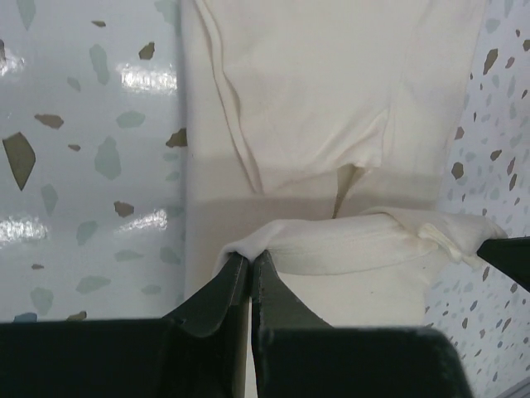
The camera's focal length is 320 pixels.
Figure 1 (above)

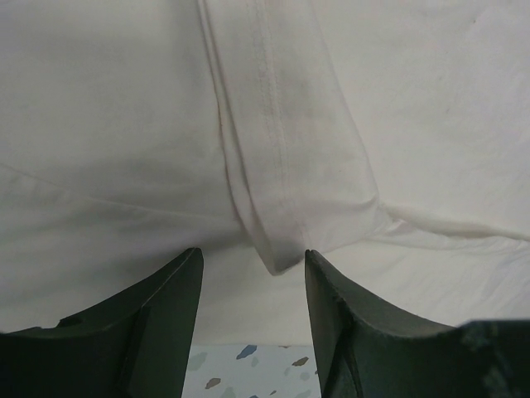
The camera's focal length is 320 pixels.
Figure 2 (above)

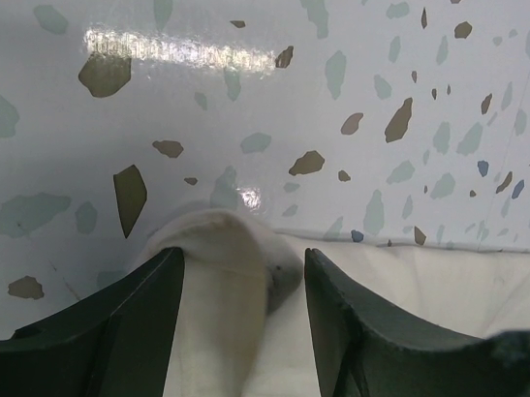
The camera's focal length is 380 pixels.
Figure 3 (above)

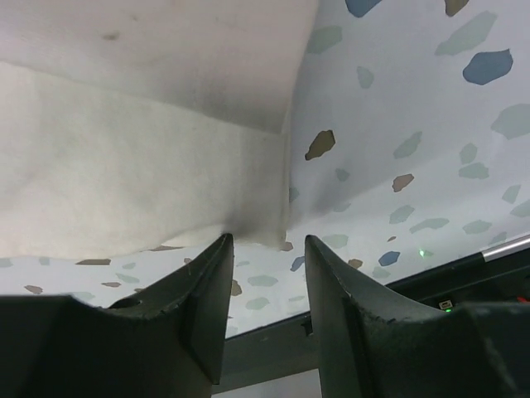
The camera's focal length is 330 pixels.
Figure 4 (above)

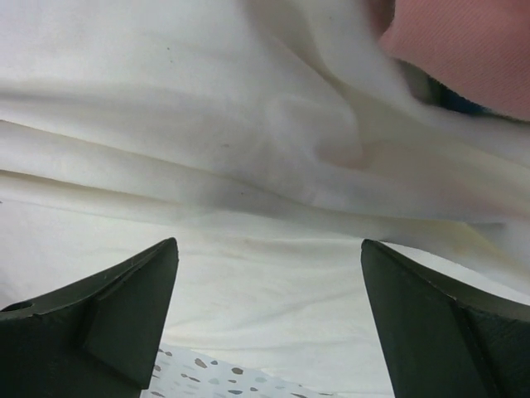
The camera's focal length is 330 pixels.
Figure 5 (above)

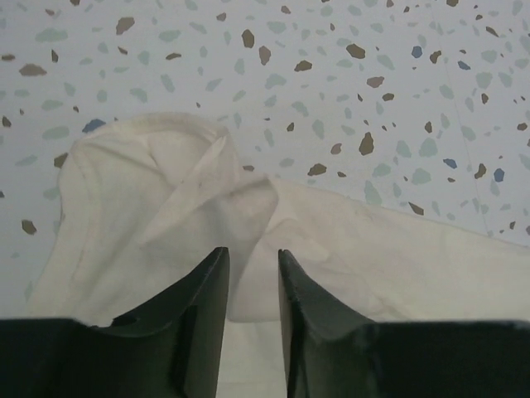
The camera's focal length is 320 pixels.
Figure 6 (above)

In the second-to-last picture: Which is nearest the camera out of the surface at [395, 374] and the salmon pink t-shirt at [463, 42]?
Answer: salmon pink t-shirt at [463, 42]
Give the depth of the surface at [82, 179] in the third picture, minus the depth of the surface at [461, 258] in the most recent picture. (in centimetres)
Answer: -18.1
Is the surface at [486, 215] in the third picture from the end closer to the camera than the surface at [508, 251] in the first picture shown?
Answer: yep
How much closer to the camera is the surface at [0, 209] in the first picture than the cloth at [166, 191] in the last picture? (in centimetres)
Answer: 12.0
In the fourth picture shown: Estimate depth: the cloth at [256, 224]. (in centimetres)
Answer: 15.5
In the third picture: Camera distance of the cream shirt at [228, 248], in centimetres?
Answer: 15.0
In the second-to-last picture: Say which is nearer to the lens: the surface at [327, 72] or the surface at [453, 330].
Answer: surface at [453, 330]
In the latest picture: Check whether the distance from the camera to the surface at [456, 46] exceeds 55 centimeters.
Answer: nope
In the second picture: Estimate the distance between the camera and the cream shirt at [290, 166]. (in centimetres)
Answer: 15.5
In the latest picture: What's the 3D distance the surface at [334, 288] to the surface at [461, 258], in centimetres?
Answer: 13.7
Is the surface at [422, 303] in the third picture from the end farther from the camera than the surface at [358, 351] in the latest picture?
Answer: yep
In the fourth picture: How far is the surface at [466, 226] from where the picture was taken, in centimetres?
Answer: 17.3
